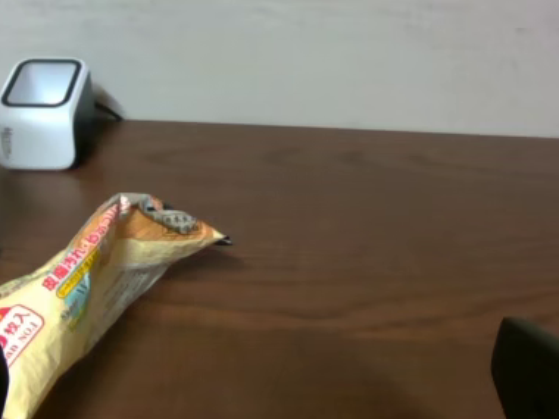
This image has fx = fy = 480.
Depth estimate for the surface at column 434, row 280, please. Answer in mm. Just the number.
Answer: 377
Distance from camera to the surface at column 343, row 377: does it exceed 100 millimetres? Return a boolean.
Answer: true
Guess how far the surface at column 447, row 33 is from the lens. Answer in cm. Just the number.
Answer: 55.4
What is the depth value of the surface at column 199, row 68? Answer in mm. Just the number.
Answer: 570
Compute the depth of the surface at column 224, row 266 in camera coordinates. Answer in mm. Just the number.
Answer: 372
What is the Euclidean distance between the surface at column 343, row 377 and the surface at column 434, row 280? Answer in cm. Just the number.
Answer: 12.4
